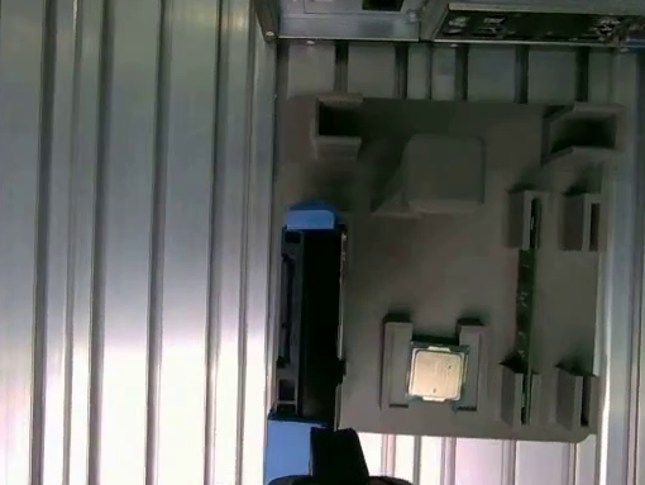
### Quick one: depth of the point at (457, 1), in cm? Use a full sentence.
Looking through the camera, the point at (457, 1) is about 27.4 cm away.

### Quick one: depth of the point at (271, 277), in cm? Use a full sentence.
Looking through the camera, the point at (271, 277) is about 33.4 cm away.

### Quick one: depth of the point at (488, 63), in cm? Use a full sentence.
Looking through the camera, the point at (488, 63) is about 33.5 cm away.

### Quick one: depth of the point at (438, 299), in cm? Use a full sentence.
Looking through the camera, the point at (438, 299) is about 32.6 cm away.

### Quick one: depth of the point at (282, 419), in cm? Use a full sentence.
Looking through the camera, the point at (282, 419) is about 17.4 cm away.

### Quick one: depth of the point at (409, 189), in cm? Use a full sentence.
Looking through the camera, the point at (409, 189) is about 18.9 cm away.

